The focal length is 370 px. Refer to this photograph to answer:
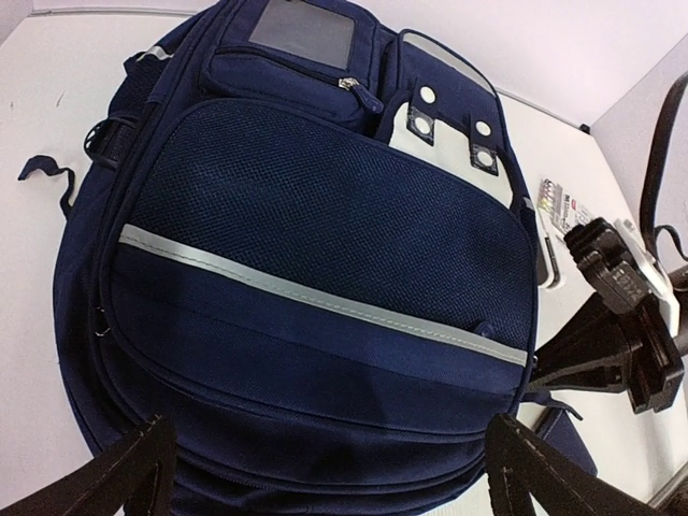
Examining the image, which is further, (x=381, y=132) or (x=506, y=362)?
(x=381, y=132)

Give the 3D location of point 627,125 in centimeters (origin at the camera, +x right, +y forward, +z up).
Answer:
(66.0, 60.9, 28.4)

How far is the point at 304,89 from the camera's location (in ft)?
0.70

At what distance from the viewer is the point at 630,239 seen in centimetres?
12.9

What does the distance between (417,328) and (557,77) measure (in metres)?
0.69

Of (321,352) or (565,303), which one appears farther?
(565,303)

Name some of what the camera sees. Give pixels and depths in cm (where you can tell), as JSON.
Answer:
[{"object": "mesh pocket", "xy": [323, 205]}, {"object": "dark straps", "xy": [43, 165], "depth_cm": 25.9}]

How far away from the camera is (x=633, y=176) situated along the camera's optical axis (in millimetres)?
600

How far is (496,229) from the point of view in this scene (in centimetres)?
21.9

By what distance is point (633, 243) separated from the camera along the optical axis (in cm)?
12.7

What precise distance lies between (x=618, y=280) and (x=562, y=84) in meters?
0.68

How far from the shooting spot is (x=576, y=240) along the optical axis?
0.15 meters

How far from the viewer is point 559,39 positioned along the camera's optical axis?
500mm

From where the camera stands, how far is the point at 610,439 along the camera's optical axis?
0.32 metres

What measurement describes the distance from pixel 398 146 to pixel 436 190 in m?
0.04

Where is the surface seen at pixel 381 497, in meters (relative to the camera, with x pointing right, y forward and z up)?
(0.025, 0.163, -0.130)

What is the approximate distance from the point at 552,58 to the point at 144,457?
0.78 meters

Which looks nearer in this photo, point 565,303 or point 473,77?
point 473,77
